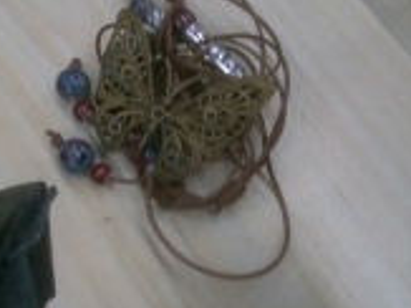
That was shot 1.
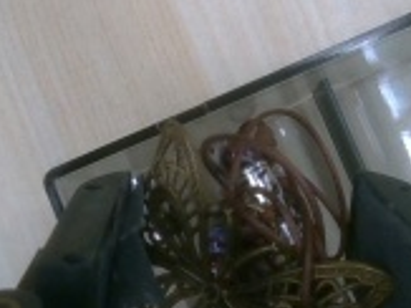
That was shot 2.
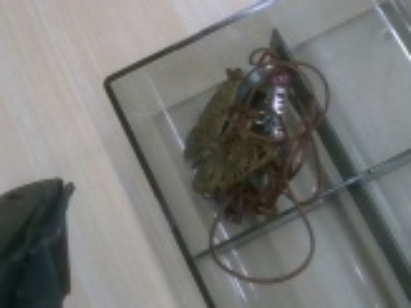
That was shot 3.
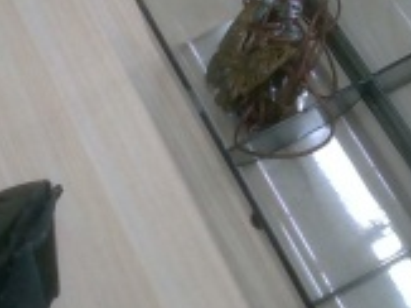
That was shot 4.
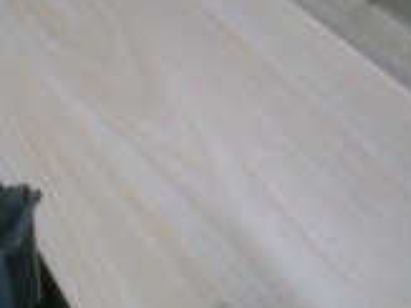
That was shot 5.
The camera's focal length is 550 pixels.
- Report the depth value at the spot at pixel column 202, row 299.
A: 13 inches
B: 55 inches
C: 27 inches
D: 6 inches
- D
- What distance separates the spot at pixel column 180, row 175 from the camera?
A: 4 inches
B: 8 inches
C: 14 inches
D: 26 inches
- B
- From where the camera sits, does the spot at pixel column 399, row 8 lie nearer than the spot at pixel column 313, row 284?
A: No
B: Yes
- A
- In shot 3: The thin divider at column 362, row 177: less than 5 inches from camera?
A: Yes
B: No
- B
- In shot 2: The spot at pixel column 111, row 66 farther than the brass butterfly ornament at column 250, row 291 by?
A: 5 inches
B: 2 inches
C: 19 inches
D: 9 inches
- B
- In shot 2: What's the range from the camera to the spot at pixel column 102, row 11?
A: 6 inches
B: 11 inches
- A
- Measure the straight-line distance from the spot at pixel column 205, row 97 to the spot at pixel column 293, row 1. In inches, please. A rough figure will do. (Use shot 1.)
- 2 inches
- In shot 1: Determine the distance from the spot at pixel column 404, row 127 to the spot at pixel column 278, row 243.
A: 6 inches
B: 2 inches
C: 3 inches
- B
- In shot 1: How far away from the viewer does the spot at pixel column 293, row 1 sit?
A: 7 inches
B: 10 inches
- A
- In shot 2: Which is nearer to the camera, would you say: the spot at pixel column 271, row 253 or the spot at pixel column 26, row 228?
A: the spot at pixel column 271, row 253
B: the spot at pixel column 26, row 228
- A
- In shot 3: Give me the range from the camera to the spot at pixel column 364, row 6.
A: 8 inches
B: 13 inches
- A
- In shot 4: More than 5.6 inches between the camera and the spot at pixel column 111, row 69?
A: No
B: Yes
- B
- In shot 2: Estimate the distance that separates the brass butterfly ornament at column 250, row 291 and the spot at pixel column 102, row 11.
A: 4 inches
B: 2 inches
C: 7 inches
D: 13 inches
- A
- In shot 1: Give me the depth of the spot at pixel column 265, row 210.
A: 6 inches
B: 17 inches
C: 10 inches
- A
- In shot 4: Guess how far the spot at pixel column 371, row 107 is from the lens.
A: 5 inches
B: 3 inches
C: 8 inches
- C
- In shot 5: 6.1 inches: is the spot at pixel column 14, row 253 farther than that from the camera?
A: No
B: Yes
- A
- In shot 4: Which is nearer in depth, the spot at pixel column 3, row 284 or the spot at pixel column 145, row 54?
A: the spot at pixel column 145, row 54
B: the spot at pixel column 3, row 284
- B
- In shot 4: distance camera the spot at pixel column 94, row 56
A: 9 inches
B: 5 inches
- A
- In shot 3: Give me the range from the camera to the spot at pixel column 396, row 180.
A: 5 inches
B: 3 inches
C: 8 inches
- C
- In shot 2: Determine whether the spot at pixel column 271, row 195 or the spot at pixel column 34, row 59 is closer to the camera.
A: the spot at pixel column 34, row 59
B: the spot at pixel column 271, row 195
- B
